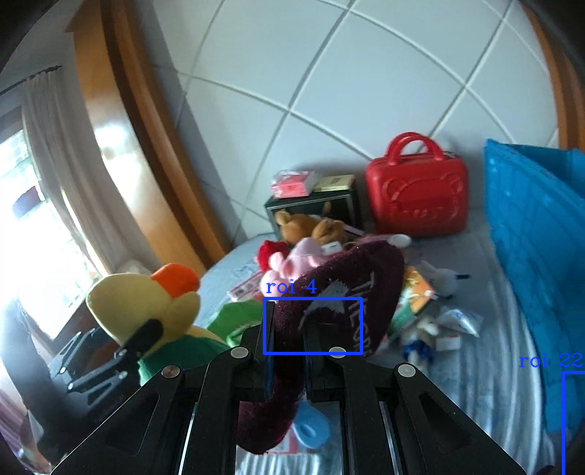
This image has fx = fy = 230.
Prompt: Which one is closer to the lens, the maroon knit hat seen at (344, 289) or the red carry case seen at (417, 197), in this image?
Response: maroon knit hat

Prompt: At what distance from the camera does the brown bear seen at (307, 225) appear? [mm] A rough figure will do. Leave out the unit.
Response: 572

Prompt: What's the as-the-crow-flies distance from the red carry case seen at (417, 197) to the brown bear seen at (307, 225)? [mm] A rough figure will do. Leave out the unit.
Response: 304

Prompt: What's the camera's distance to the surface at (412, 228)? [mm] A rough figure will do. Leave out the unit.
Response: 567

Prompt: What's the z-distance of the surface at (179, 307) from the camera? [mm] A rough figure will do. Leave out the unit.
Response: 185

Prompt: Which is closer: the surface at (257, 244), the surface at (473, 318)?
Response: surface at (473, 318)

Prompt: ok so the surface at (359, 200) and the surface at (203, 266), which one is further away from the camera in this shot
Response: surface at (203, 266)

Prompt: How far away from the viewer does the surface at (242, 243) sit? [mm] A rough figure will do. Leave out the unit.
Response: 952

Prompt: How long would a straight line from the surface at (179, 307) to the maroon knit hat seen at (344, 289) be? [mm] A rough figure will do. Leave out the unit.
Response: 151

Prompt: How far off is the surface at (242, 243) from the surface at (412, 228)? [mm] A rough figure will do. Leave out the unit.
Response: 667

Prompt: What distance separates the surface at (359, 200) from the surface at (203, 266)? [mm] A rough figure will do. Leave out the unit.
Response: 693

